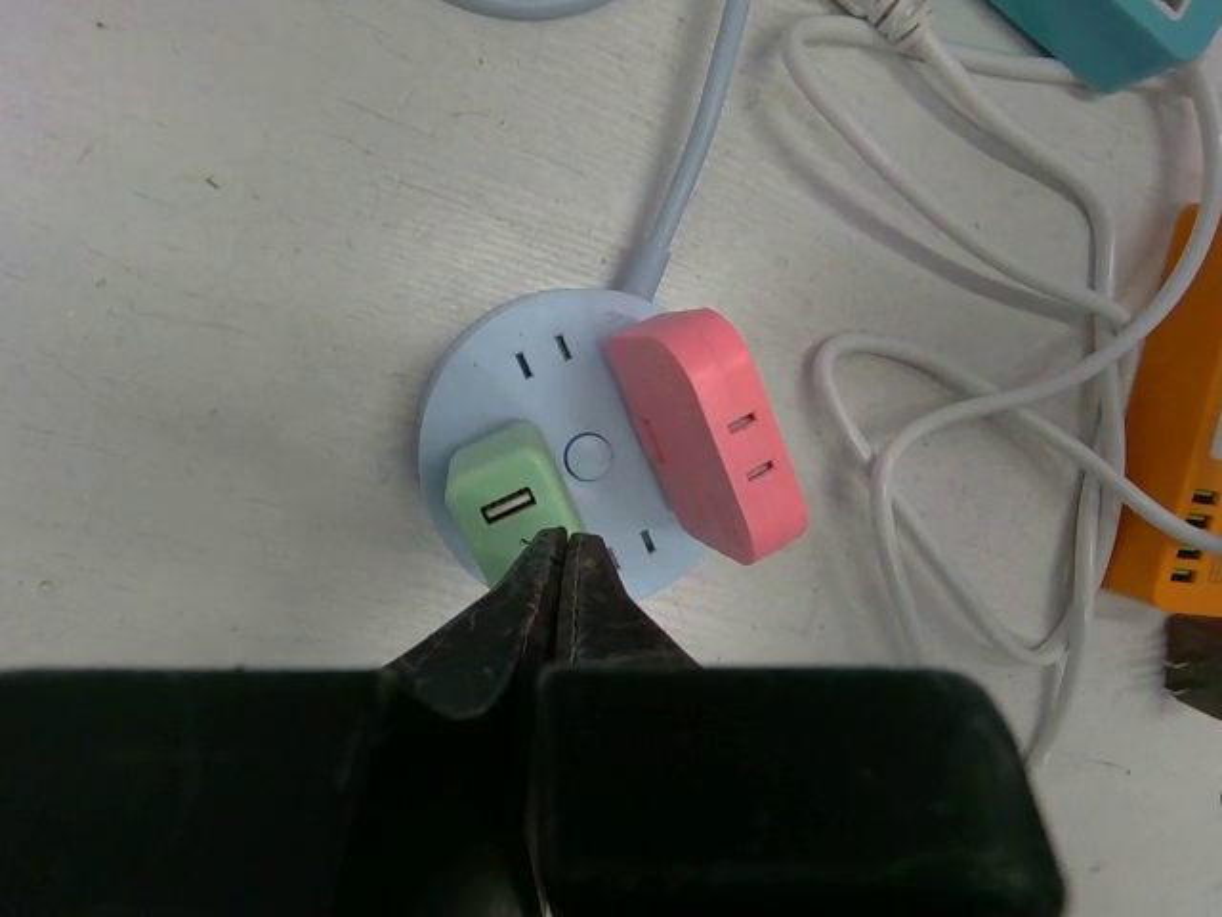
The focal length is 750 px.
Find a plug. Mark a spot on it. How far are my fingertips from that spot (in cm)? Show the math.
Where the fingertips would meet: pixel (569, 550), depth ~ 14.9 cm
Plug: pixel (506, 491), depth ~ 17.3 cm
Forward = object depth - fingertip depth = 17.3 - 14.9 = 2.4 cm
Right of the fingertips ~ -1.5 cm
Down from the fingertips ~ -1.1 cm
Distance = sqrt(forward**2 + right**2 + down**2) = sqrt(2.4**2 + (-1.5)**2 + (-1.1)**2) = 3.0 cm
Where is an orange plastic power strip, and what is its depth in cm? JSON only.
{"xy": [1173, 425], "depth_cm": 28.4}
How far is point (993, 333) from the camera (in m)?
0.284
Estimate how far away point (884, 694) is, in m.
0.033
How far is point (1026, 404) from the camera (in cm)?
26.8
